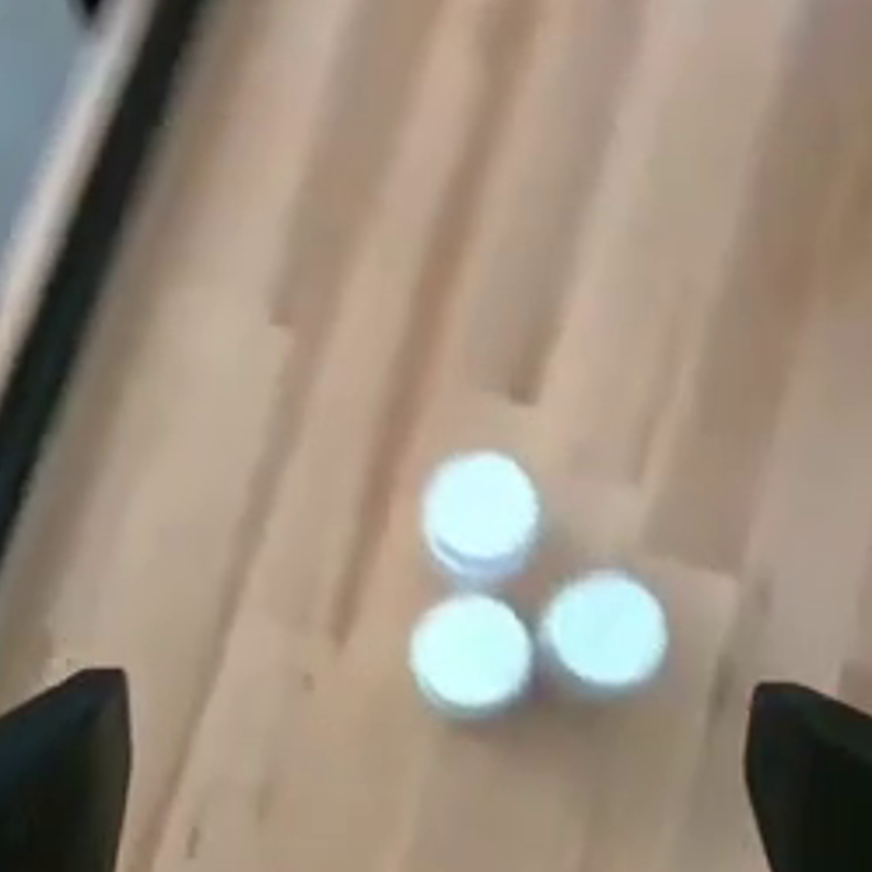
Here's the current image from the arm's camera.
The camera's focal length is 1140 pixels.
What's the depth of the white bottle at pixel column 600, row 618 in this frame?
36.2 centimetres

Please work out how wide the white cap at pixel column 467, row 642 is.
3.8 centimetres

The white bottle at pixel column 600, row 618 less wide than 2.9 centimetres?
no

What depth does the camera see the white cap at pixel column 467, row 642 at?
36.3 centimetres

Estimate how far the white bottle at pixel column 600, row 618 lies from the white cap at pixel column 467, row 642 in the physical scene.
4.3 centimetres

